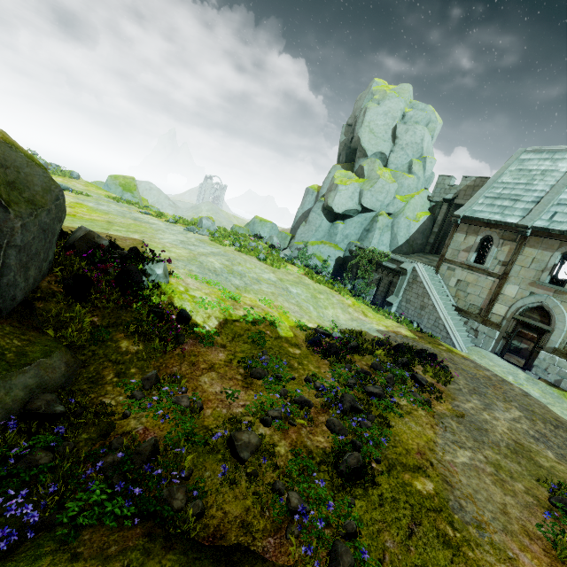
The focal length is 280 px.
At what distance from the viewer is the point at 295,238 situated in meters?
27.1

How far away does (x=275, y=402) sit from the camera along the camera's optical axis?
6.86 m

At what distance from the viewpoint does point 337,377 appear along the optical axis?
8.87m

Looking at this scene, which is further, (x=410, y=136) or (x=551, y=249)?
(x=410, y=136)

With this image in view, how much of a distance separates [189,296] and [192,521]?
21.1 ft

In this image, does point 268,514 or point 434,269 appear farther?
point 434,269

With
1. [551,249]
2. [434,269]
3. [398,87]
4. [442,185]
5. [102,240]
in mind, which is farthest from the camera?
[398,87]

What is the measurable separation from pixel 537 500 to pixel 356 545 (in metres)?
5.14

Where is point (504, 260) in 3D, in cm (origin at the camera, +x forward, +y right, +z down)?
(1692, 1319, -135)

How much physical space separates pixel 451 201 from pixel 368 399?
22.4m

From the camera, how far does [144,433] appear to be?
200 inches

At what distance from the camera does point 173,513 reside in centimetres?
386

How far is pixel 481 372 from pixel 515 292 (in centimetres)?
609

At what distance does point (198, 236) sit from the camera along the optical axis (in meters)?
19.5

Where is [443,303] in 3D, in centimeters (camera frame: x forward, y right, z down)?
(1822, 1028, 128)

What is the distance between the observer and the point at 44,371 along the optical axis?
5.26m

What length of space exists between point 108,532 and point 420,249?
26.9 metres

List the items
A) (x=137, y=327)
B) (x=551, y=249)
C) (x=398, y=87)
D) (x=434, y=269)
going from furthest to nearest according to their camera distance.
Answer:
(x=398, y=87)
(x=434, y=269)
(x=551, y=249)
(x=137, y=327)

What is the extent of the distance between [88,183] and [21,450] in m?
33.4

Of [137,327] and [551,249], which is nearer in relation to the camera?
[137,327]

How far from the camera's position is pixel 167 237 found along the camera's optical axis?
16141 mm

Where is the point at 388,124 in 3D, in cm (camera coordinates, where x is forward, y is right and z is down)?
(2673, 990, -1500)

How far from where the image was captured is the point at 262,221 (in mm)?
28156
